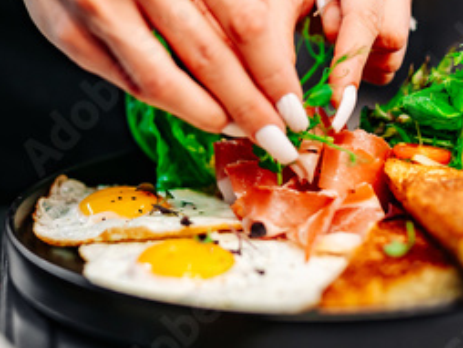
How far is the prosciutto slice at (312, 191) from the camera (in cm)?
83.7
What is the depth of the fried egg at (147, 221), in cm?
84.3
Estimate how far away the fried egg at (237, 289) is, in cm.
77.5
